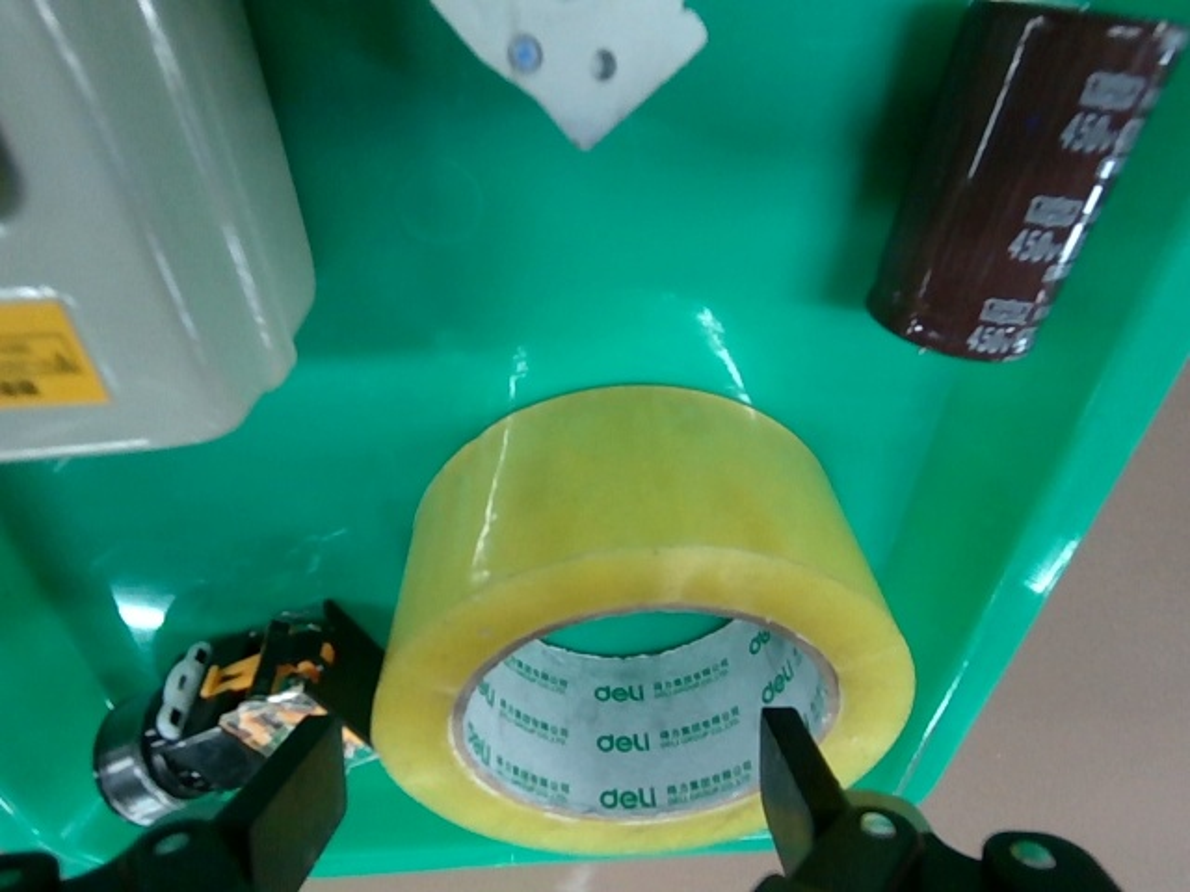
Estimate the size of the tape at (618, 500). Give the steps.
Real size ≈ 10.5 cm
Edge pixels: (406, 572), (912, 687)
Size in pixels = √((912 − 406)² + (687 − 572)²) = 519 px
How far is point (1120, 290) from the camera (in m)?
0.120
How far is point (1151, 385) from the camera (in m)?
0.127
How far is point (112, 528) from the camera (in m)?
0.167
